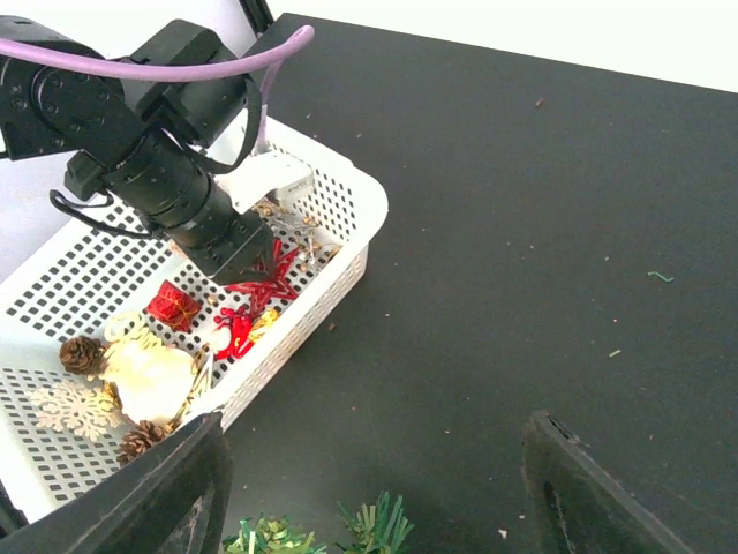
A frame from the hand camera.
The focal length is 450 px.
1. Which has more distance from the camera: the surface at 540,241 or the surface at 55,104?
The surface at 540,241 is the more distant one.
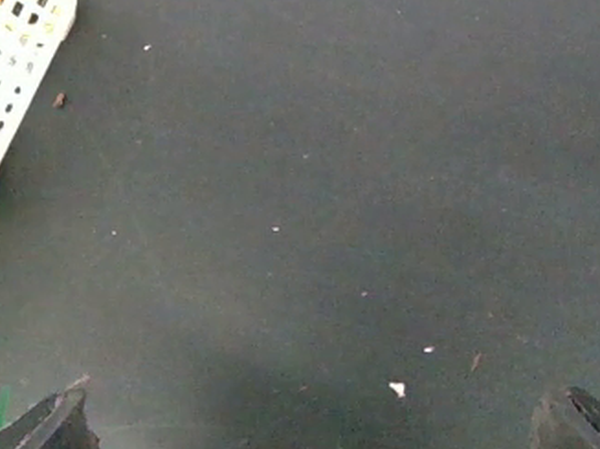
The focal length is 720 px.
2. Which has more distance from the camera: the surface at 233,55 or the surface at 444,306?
The surface at 233,55 is the more distant one.
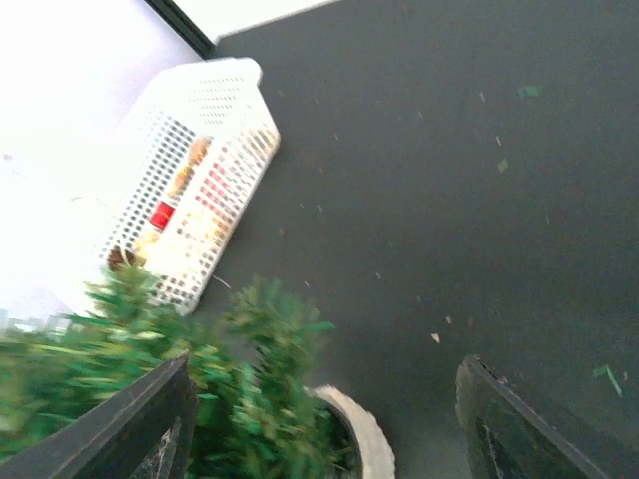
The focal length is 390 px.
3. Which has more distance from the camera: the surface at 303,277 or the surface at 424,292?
The surface at 303,277 is the more distant one.
